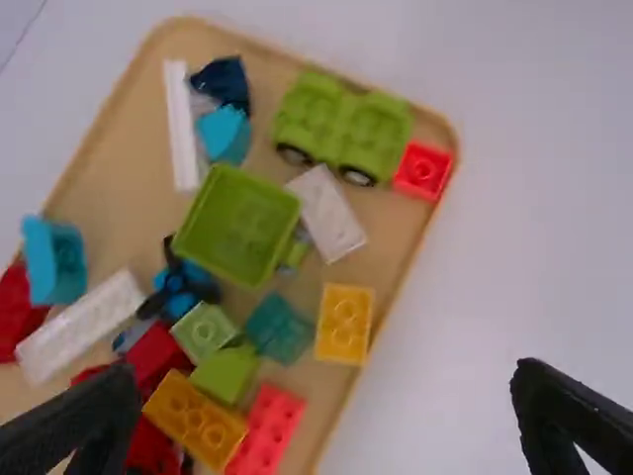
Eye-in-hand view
[request] If a crop mistakenly cut the red block at (x=424, y=171) out of the photo, which half was removed, right or left? Answer in JSON.
[reply] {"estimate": "right"}
[request] If this photo were flipped upside down, would the red block at (x=424, y=171) appear below the small yellow block at (x=345, y=323)? Answer in JSON.
[reply] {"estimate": "yes"}
